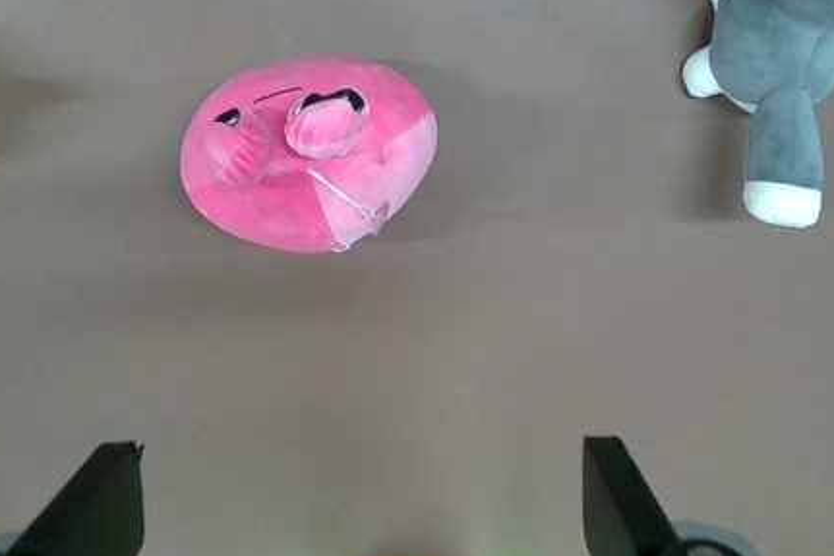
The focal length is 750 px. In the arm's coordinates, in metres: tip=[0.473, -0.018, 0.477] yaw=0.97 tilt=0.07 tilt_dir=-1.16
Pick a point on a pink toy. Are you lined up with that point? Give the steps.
Pink toy: at (306, 148)
Going straight down, the gripper lands at: (413, 167)
Offset right in the picture: about -0.062 m
Offset up in the picture: about 0.027 m
Picture right, in the arm's axes = (cos(yaw), sin(yaw)) = (cos(0.97), sin(0.97)) = (0.565, 0.825)
Picture up, in the arm's axes = (-sin(yaw), cos(yaw)) = (-0.825, 0.565)
Move = offset right * picture right + offset up * picture up = -0.062 * (0.565, 0.825) + 0.027 * (-0.825, 0.565) = (-0.057, -0.036) m
New position = tip + move = (0.473, -0.018) + (-0.057, -0.036) = (0.416, -0.054) m
Distance to move = sqrt((-0.057)^2 + (-0.036)^2) = 0.067 m
Lined up (within 0.02 m)? 0.067 >= 0.02, so no
